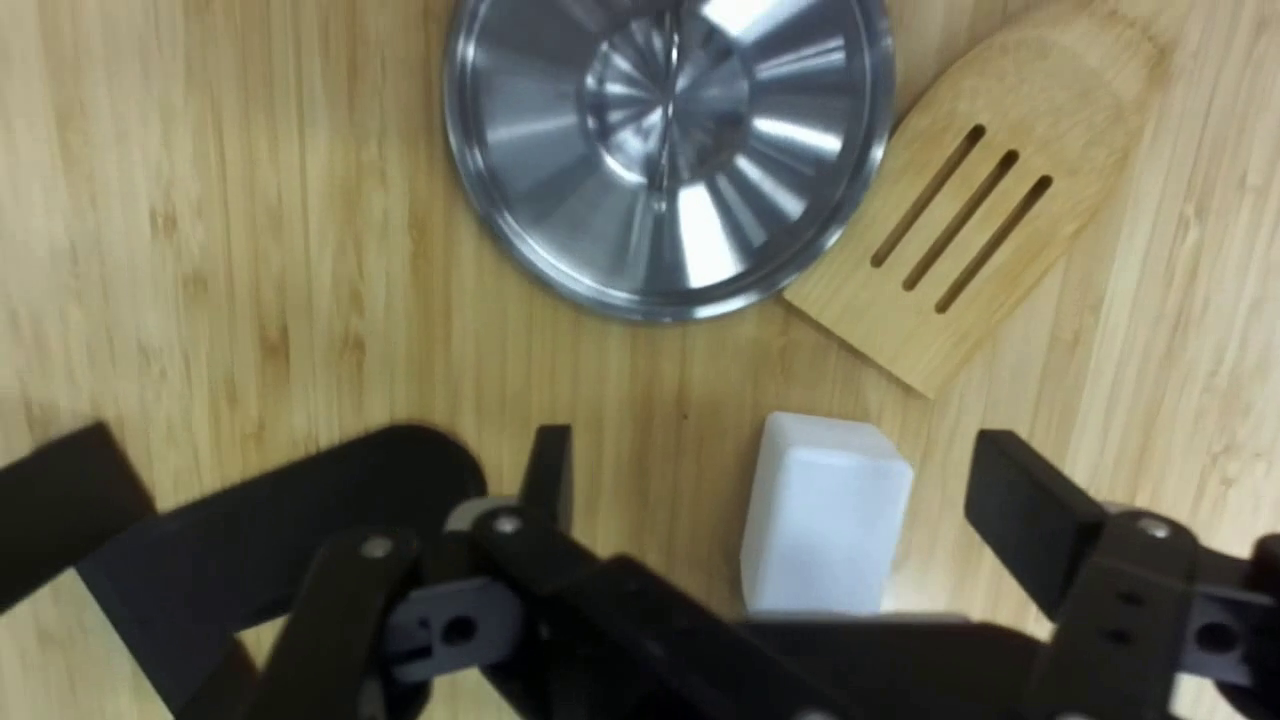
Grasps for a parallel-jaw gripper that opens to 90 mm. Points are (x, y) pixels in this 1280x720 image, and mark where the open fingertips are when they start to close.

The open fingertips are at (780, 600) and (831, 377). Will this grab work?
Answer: Yes

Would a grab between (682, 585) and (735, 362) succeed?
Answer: No

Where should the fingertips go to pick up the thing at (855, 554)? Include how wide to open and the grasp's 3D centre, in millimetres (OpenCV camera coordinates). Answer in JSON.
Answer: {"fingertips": [[717, 490], [913, 513]], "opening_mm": 61, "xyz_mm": [54, 43, 226]}

